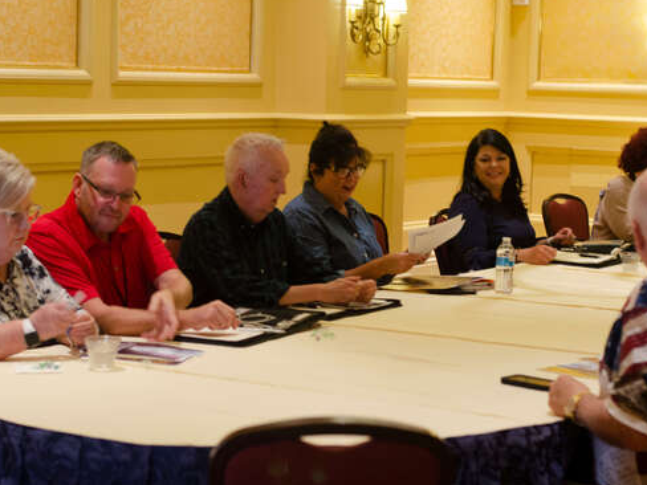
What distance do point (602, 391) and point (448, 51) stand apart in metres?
6.90

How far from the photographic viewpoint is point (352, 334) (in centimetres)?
327

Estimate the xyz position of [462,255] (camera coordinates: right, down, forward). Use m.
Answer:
(0.63, 0.06, 4.91)

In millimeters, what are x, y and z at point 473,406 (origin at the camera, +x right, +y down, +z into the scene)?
(347, 377, 2485)

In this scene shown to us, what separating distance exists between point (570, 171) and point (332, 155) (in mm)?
5402

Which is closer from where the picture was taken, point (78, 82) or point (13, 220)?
point (13, 220)

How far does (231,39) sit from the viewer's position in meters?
6.76

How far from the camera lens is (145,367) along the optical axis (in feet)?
9.16

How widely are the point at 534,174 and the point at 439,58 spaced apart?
1497 millimetres

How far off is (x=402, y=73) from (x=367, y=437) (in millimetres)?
5956

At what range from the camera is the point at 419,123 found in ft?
28.6

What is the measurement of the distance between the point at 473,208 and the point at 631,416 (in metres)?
2.85

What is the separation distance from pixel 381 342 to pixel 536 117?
6.62 metres

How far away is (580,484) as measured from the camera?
251 centimetres

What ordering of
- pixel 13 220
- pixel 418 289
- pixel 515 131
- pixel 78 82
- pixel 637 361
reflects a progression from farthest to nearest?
pixel 515 131, pixel 78 82, pixel 418 289, pixel 13 220, pixel 637 361

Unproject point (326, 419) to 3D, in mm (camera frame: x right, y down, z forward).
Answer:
(5, 288, 1757)

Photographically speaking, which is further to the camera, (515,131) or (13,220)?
(515,131)

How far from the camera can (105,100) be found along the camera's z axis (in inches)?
235

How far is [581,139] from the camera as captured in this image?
30.4ft

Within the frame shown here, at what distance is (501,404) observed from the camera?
2507mm

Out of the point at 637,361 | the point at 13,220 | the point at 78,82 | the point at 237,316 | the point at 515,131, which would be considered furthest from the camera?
the point at 515,131

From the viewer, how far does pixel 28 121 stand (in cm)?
553

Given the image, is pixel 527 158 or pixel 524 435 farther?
pixel 527 158
